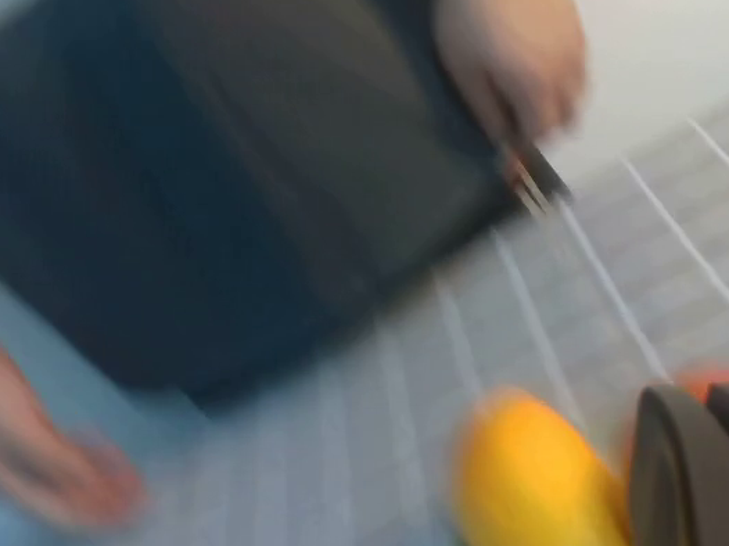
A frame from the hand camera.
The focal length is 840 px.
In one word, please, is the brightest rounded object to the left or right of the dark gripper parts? Left
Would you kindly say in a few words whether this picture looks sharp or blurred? Blurred, as if moving
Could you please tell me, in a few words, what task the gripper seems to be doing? Reaching near a yellow fruit
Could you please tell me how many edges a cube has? A cube has twelve edges.
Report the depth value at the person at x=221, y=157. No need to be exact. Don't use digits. fifty-two centimetres
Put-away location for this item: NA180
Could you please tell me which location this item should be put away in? The item should be put away in location NA180.
